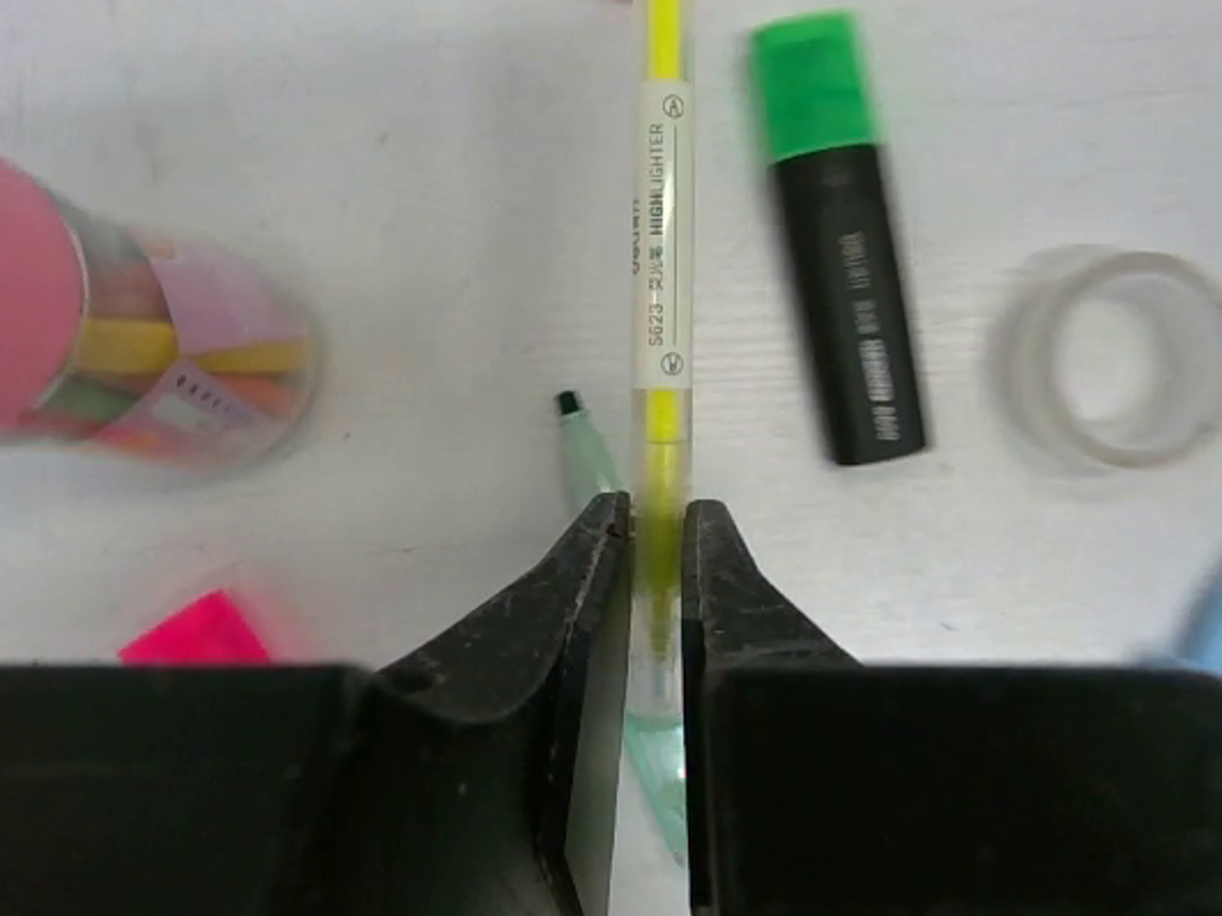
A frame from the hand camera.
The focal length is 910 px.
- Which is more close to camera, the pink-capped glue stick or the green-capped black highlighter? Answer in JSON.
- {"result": "pink-capped glue stick"}
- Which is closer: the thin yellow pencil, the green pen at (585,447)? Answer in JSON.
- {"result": "thin yellow pencil"}
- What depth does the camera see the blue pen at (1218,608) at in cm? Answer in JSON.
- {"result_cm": 21.9}
